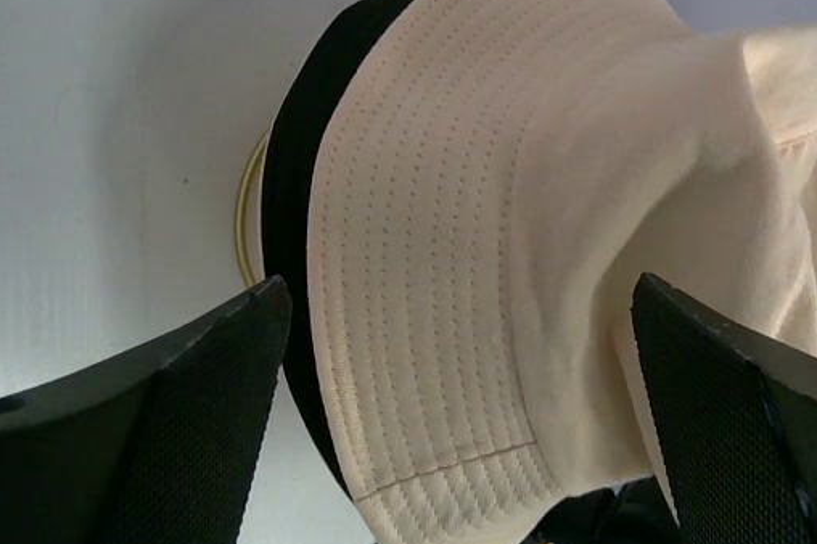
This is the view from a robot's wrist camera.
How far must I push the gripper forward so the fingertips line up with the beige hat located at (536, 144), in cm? 5.2cm.
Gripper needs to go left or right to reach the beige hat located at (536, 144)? Right.
